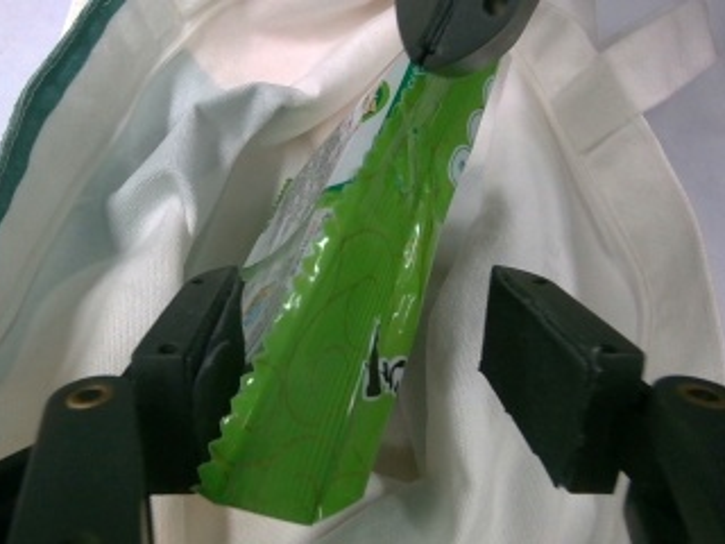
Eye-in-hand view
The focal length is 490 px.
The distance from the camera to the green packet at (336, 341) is 76 mm.
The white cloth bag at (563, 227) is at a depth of 188 mm.
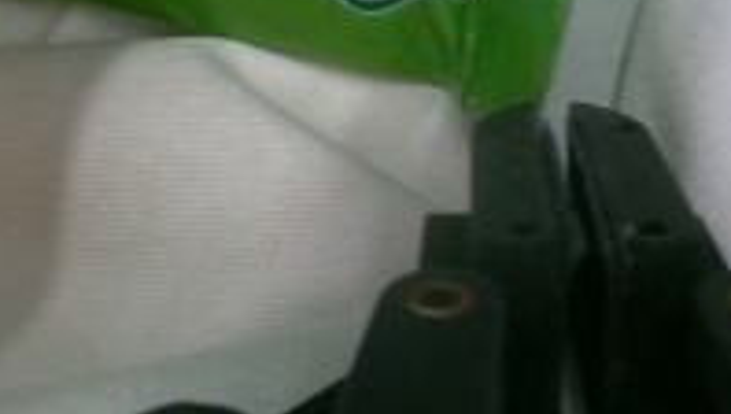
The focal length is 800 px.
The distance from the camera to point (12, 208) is 97 mm.
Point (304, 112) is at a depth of 105 mm.
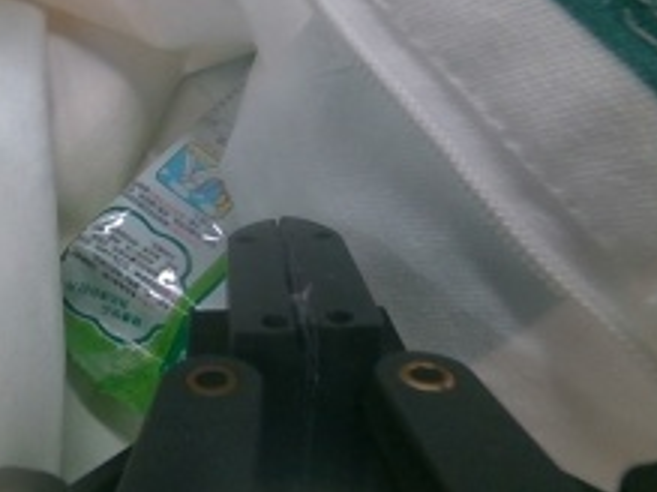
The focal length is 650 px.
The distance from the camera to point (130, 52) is 221 mm.
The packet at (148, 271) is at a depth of 191 mm.
